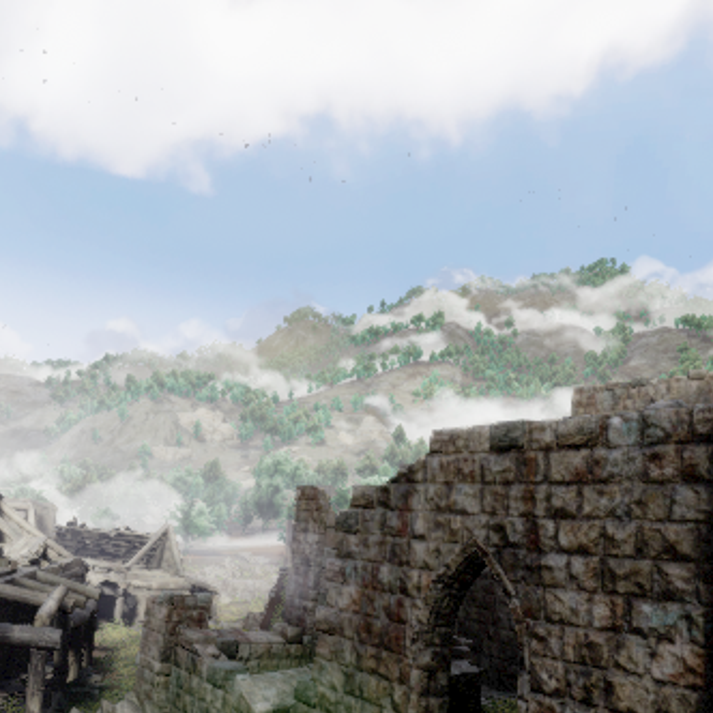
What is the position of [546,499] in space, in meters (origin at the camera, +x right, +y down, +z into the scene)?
(2.64, 2.10, 9.86)

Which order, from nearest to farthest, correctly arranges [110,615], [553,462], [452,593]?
[553,462], [452,593], [110,615]

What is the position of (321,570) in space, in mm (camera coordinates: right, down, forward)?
(-1112, 6536, 19961)

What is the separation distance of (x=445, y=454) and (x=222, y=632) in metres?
10.6

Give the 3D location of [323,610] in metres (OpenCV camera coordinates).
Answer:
(-0.66, 4.90, 12.52)

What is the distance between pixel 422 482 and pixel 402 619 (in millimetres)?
2324

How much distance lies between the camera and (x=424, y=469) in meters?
11.7

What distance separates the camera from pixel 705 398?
28374mm

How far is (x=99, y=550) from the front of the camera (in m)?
45.9

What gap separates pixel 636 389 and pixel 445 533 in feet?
73.9

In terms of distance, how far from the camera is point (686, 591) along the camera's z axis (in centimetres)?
821

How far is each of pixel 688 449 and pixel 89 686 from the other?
19.0m

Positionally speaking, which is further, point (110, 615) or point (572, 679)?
point (110, 615)

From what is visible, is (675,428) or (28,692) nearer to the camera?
(675,428)

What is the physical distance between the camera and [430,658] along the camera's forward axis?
1070 cm

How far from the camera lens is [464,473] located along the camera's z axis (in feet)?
36.2

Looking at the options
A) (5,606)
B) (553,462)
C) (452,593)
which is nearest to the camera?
(553,462)

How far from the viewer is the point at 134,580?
39.7 m

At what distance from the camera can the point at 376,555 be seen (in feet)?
39.2

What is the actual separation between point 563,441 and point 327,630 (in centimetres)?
571

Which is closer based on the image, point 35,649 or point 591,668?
point 591,668

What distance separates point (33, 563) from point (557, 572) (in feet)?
70.2

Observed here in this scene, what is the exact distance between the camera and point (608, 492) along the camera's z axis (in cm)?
923
